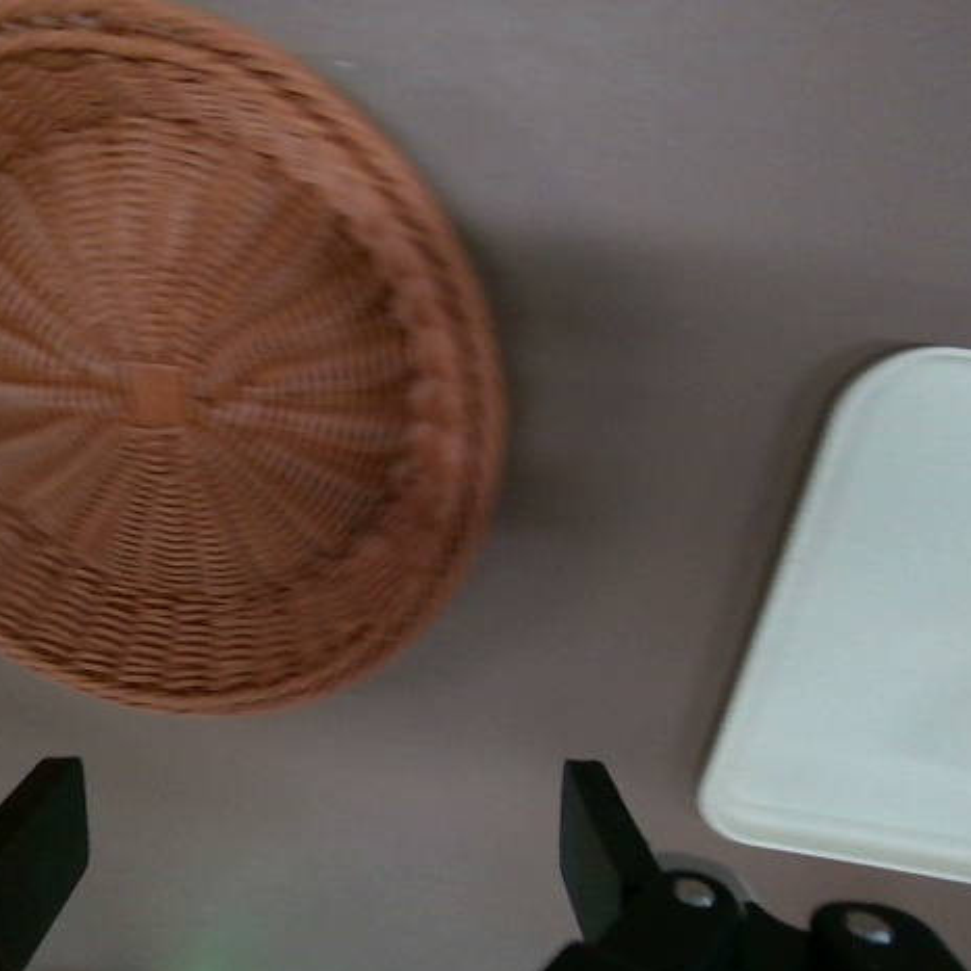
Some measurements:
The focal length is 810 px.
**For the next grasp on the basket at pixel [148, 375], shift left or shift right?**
left

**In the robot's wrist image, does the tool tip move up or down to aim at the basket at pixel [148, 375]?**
up

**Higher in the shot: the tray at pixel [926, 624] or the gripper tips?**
the tray at pixel [926, 624]

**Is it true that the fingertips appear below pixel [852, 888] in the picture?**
no

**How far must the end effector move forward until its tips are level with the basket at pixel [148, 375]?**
8.1 in

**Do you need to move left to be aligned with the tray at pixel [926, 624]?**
no

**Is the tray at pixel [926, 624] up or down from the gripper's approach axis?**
down

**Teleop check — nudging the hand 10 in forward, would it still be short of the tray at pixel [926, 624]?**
no

